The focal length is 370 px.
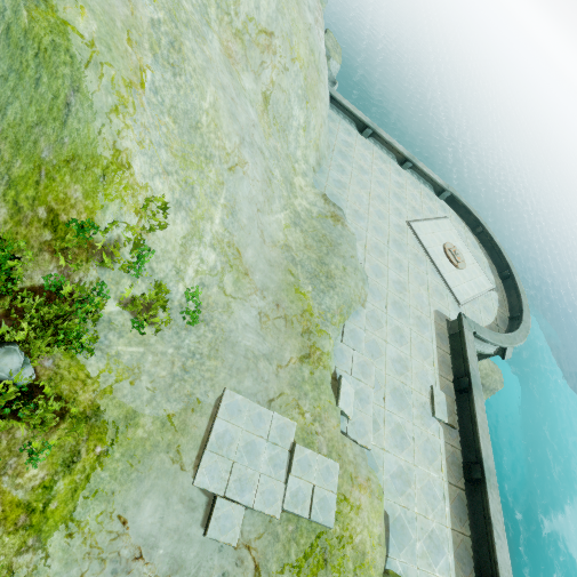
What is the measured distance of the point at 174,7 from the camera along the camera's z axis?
375 inches

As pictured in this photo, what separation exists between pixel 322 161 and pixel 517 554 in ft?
131

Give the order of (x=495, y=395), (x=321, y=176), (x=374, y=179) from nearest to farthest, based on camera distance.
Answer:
(x=321, y=176) → (x=374, y=179) → (x=495, y=395)

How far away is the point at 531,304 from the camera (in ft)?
228

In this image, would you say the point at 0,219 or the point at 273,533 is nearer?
the point at 0,219

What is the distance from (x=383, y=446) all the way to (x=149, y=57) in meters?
13.7

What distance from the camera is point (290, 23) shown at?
51.9ft

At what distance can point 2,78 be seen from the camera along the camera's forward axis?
6.18 metres

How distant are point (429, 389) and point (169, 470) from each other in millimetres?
11634

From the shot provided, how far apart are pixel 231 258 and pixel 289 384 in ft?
14.2

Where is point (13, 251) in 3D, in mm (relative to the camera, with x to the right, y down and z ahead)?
(-5910, -793, 7458)

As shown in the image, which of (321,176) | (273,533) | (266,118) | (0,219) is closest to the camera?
(0,219)

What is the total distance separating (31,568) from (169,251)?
23.0ft

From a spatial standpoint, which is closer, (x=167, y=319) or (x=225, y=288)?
(x=167, y=319)

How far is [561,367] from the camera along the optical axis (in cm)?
6798

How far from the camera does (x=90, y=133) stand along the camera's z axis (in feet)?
24.1

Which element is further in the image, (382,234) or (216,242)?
(382,234)

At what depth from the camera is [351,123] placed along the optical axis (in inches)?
957

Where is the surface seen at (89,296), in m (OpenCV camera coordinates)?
(-4.75, 0.18, 8.43)

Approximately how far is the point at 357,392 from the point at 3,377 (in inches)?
417

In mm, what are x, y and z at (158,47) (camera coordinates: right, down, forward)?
(-3283, -6066, 8839)

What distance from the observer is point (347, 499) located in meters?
10.6

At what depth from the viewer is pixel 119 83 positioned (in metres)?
7.59
